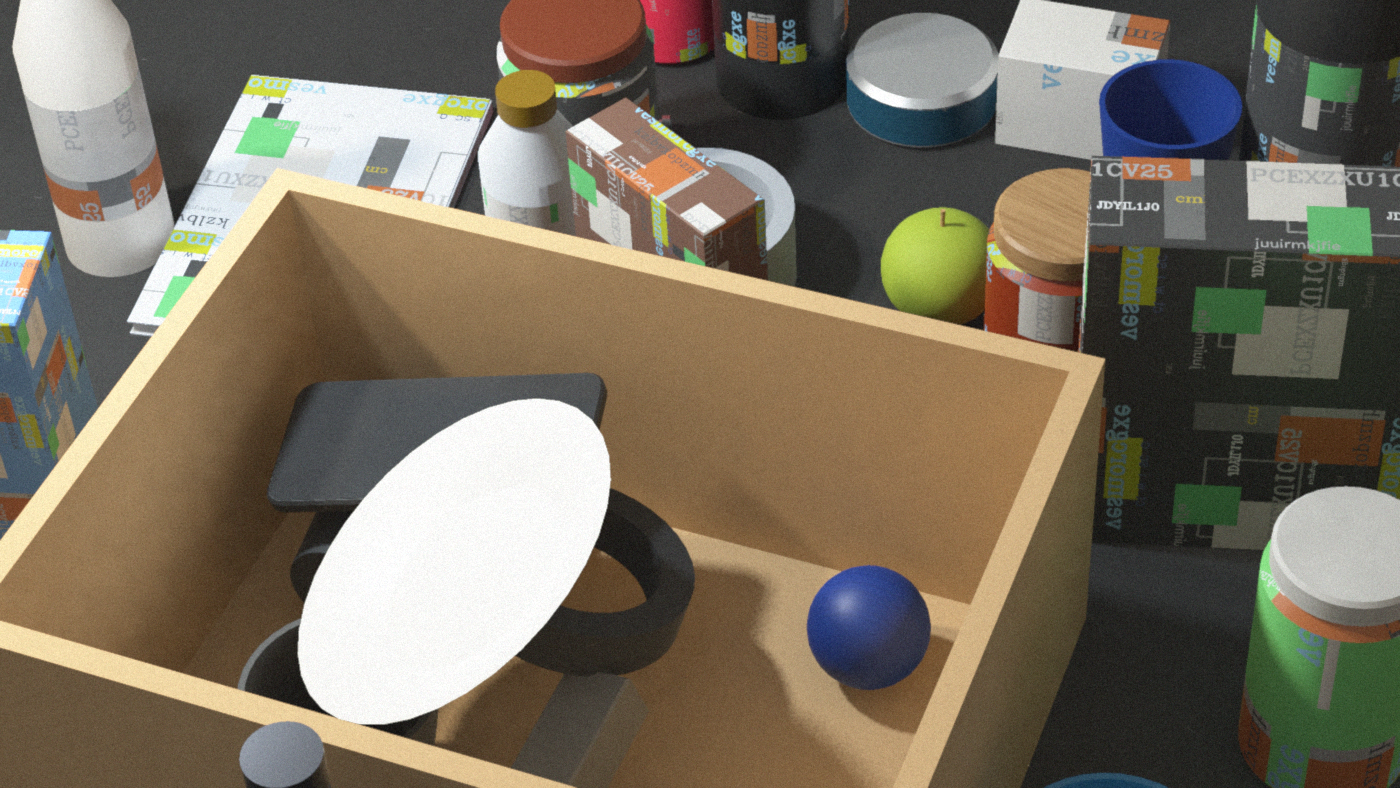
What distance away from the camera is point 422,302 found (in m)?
1.376

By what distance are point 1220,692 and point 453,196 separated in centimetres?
51.7

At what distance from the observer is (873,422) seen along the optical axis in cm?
131.6

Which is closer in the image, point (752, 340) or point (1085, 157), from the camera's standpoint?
point (752, 340)

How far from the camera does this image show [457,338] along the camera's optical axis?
1384 millimetres

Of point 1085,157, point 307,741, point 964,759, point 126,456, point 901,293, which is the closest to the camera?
point 307,741

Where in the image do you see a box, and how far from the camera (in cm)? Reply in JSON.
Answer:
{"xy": [1066, 73], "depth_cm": 157.0}

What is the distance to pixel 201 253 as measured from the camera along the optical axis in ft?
5.150

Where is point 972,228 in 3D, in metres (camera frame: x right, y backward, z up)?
(0.139, -1.489, 0.084)

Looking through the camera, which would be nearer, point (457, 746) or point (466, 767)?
point (466, 767)

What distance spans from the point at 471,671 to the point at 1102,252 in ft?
1.084

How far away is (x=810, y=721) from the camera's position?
1.332 meters

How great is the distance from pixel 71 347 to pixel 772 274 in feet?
1.228

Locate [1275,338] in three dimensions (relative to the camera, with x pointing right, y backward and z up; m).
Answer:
(0.256, -1.300, 0.025)

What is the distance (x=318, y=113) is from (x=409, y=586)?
17.77 inches

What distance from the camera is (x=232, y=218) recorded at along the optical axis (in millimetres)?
1589

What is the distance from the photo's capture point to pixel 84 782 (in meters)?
1.213

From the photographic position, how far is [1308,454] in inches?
53.09
